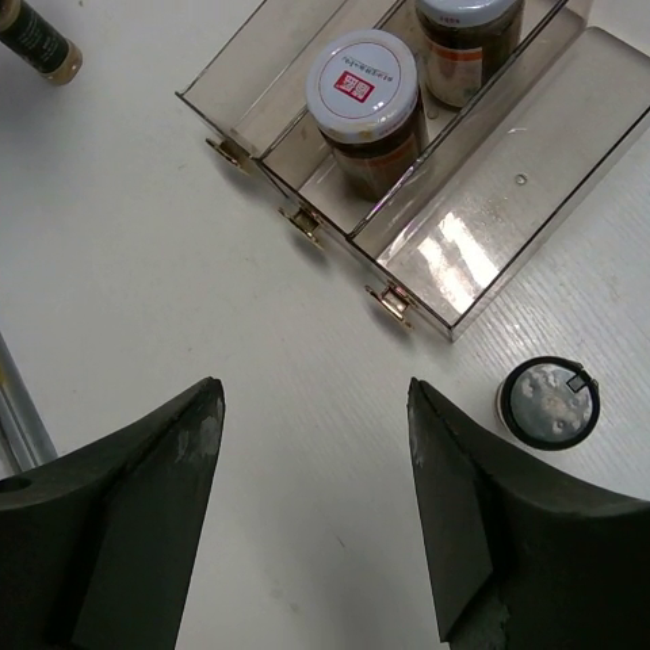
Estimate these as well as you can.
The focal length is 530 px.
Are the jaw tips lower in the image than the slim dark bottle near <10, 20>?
yes
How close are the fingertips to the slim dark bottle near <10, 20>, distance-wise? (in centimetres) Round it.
approx. 42 centimetres
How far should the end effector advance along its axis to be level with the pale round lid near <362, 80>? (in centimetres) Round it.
approx. 20 centimetres
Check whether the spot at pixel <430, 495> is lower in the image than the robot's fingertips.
yes
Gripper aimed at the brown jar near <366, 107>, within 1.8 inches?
yes
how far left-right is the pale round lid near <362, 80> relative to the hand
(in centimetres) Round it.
right: 2 centimetres
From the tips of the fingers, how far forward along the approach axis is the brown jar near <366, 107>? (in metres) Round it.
approx. 0.18 metres
